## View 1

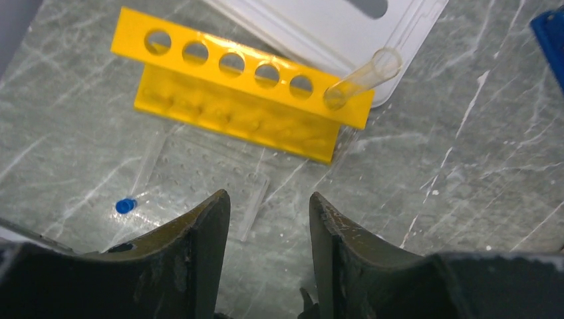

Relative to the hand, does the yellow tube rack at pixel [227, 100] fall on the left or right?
Looks like left.
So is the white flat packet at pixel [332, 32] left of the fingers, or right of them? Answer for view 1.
Right, as far as I can tell.
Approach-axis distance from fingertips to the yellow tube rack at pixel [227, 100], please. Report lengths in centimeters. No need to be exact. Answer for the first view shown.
Estimated 17 cm.
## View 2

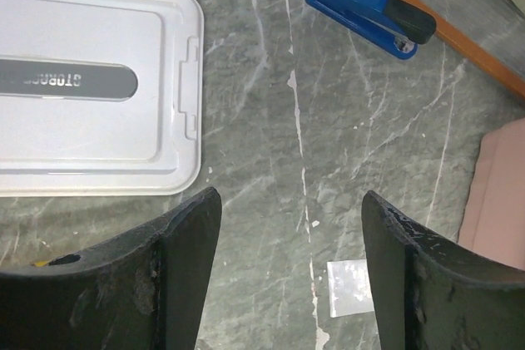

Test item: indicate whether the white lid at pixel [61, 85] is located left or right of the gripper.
From what I can see, left.
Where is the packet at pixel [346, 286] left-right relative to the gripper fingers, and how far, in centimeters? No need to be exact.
Best guess: 5 cm to the right.
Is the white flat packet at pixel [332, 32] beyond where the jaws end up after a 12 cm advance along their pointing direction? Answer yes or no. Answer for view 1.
yes
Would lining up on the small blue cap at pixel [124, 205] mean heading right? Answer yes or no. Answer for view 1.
no
